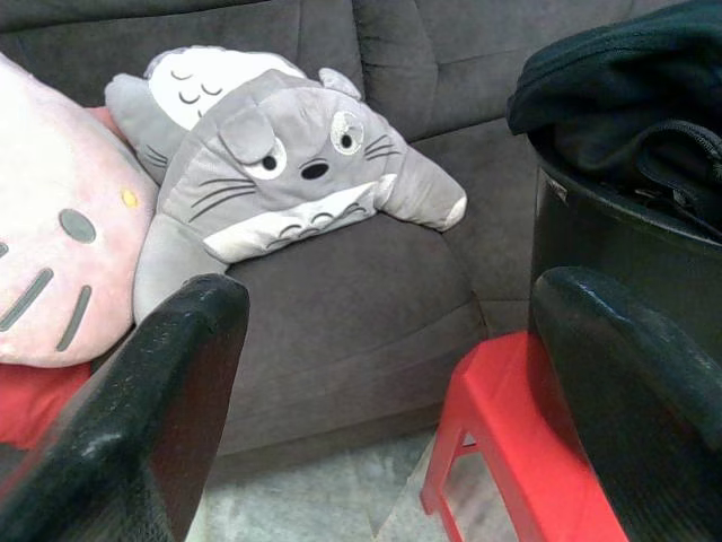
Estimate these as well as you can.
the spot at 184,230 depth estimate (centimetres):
56
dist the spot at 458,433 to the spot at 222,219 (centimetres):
38
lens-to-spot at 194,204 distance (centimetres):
56
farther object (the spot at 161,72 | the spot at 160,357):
spot at 161,72
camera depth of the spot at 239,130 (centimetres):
56
